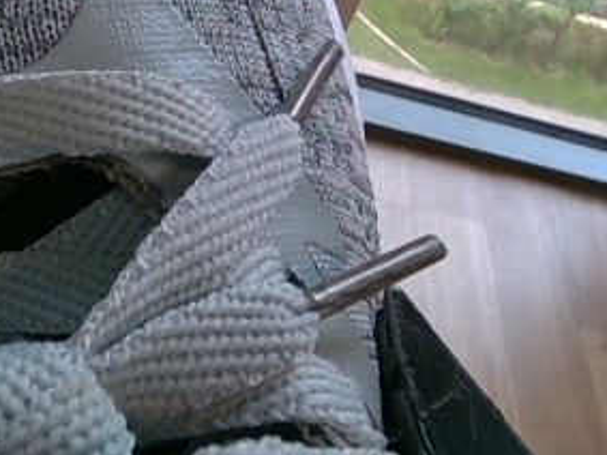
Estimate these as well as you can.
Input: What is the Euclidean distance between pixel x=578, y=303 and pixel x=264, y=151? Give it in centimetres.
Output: Estimated: 101.6 centimetres.
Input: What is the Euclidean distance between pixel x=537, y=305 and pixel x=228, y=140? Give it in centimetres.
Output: Estimated: 98.0 centimetres.
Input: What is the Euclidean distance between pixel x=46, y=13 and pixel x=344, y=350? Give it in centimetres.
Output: Estimated: 4.7 centimetres.
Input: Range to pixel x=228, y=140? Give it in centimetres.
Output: That's 8.1 centimetres.
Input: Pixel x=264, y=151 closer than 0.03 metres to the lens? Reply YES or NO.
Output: NO
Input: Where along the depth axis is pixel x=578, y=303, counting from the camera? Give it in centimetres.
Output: It's about 103.6 centimetres away.
